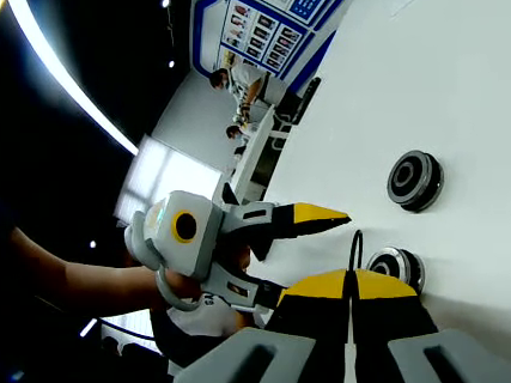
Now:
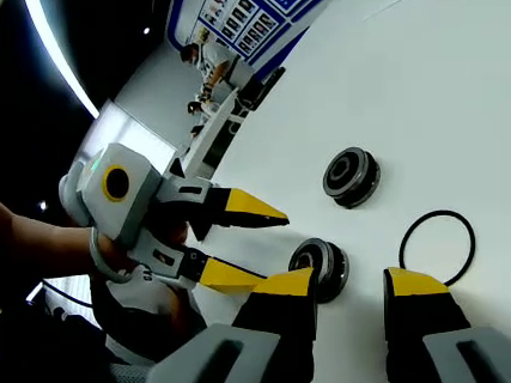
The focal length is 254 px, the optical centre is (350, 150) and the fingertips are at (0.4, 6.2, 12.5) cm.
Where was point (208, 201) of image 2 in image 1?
[275, 219]
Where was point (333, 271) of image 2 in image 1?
[411, 277]
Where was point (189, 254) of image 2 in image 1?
[263, 286]
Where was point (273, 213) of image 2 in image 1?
[336, 215]
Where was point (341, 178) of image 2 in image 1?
[407, 184]
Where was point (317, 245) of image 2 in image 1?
[391, 254]
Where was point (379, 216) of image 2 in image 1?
[451, 216]
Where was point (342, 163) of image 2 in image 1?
[405, 168]
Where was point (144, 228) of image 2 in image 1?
[214, 262]
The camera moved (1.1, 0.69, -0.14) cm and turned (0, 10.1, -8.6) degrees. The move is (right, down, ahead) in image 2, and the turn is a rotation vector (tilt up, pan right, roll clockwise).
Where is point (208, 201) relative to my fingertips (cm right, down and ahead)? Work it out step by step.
In image 1: (275, 219)
Lens distortion: too large to triangulate
Estimated depth ≈ 17.1 cm
Right of the camera ≈ -10.9 cm
Down from the camera ≈ 3.9 cm
Offset = (right, down, depth) − fingertips = (-10.9, 3.9, 17.1) − (0.4, 6.2, 12.5) = (-11.3, -2.3, 4.6) cm
Between the fingers? no
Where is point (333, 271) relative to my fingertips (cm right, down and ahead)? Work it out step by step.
In image 1: (411, 277)
Lens distortion: too large to triangulate
Estimated depth ≈ 13.9 cm
Right of the camera ≈ -1.0 cm
Down from the camera ≈ 7.2 cm
Offset = (right, down, depth) − fingertips = (-1.0, 7.2, 13.9) − (0.4, 6.2, 12.5) = (-1.4, 1.0, 1.4) cm
Between the fingers? maybe
